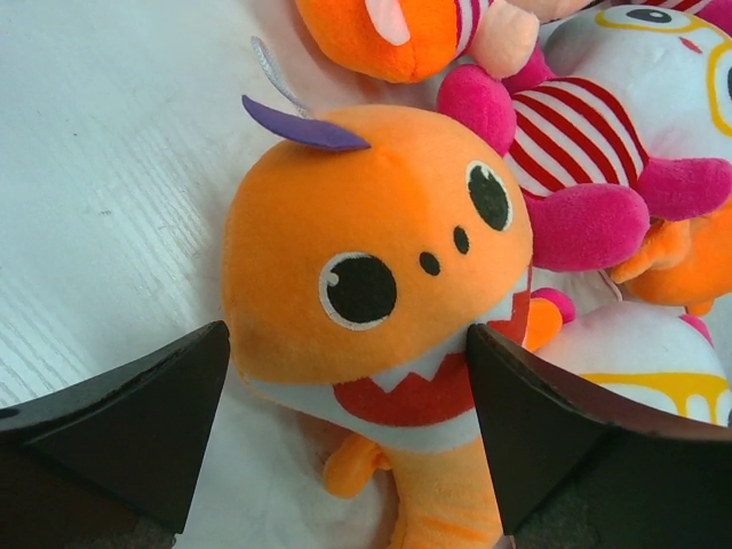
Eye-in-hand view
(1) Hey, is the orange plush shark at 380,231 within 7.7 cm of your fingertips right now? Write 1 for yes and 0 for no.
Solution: 1
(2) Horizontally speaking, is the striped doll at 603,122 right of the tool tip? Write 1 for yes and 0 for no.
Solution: 1
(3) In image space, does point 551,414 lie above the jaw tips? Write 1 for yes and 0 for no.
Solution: 0
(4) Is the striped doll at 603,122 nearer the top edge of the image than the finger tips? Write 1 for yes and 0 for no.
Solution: 1
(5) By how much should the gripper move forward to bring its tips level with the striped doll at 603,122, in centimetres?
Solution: About 11.1 cm
